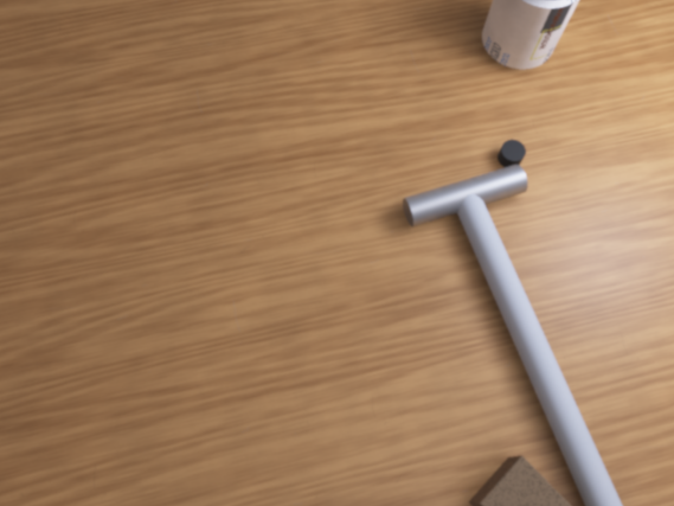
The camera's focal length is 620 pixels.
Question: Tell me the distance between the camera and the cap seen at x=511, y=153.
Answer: About 56.5 cm.

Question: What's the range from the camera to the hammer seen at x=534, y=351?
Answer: 49.4 cm, roughly.

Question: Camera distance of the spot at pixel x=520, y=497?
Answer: About 44.4 cm.

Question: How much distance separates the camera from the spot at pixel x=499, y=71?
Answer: I'd estimate 61.4 cm.

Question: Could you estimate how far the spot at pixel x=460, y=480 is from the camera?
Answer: Roughly 48.5 cm.

